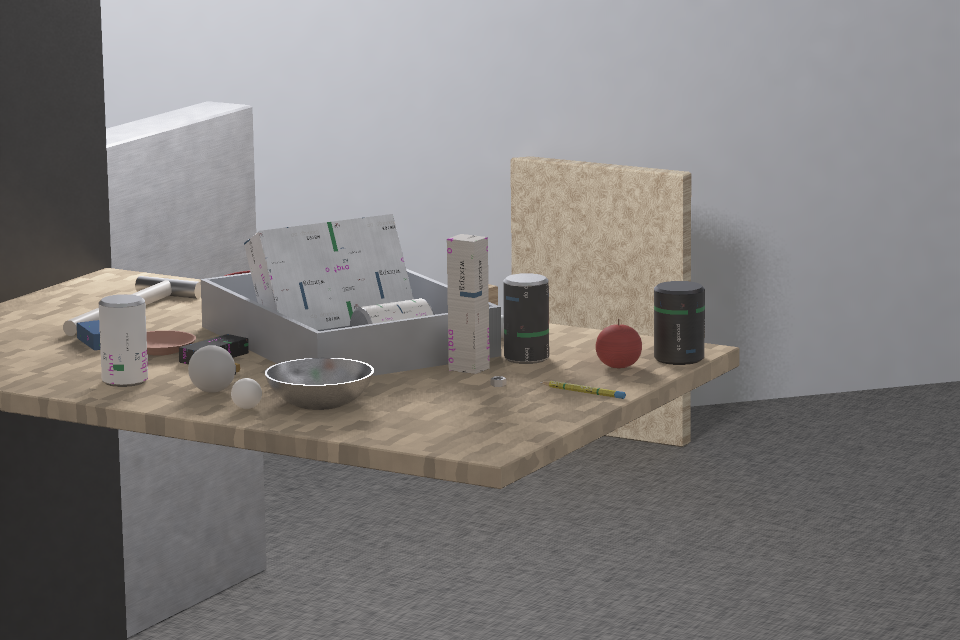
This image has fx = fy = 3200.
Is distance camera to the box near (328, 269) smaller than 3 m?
no
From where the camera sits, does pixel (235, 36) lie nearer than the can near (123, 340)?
no
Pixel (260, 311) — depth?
4.7 m
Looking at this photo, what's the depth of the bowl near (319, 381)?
4.5 m
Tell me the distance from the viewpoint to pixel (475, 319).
4.6 m
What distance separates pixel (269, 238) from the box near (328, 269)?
0.1 m
